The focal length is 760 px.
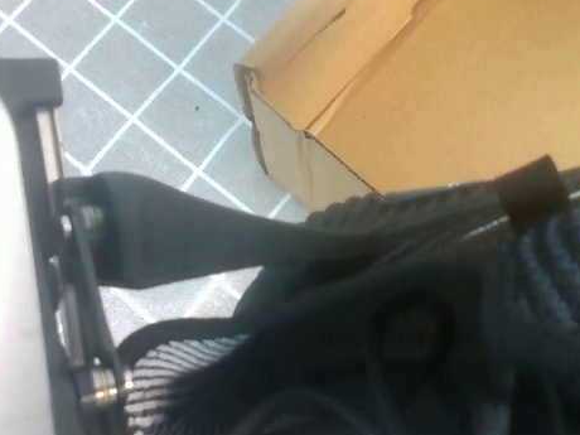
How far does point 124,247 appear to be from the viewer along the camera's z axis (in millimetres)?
140

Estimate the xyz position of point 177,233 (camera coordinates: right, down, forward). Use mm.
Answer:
(-22, 3, 147)

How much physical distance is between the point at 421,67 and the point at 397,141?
0.04 metres

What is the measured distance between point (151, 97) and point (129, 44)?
0.04 meters

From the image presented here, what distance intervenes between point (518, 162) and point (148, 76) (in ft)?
0.68

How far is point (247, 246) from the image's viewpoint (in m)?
0.16

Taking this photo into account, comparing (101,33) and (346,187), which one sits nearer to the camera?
(346,187)

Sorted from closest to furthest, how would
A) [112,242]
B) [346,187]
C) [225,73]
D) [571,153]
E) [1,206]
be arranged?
[1,206] → [112,242] → [346,187] → [571,153] → [225,73]

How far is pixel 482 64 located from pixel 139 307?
0.22 meters

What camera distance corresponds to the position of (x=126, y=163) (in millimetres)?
421

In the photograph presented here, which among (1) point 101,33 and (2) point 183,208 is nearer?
(2) point 183,208

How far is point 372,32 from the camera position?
1.252ft

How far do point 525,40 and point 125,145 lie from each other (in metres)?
0.22

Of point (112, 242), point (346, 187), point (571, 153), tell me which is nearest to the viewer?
point (112, 242)

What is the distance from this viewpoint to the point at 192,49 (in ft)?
1.43

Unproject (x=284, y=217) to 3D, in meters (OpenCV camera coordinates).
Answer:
(-0.003, 0.000, 0.409)

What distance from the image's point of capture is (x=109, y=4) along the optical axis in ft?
1.46

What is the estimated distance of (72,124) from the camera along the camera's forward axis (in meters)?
0.43

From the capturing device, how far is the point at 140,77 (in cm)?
43.4

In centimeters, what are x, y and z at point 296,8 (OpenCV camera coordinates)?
(0.3, -8.0, 29.7)

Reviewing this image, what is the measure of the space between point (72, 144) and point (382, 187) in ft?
0.57

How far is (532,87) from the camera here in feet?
1.32
